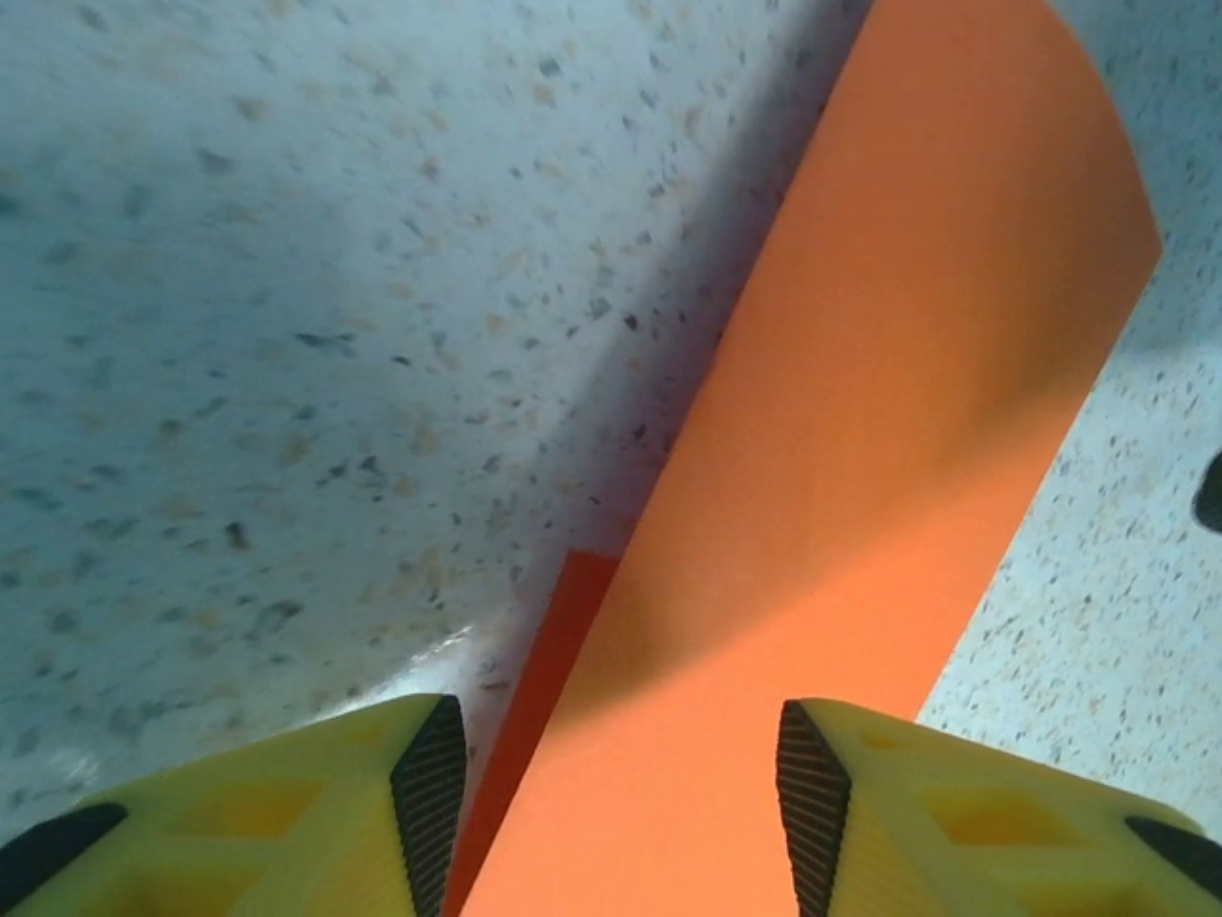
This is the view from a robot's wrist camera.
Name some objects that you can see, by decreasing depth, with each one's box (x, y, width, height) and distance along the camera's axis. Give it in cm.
- black object: [1191, 453, 31, 80]; 12.7 cm
- orange folded paper: [464, 0, 695, 917]; 12.4 cm

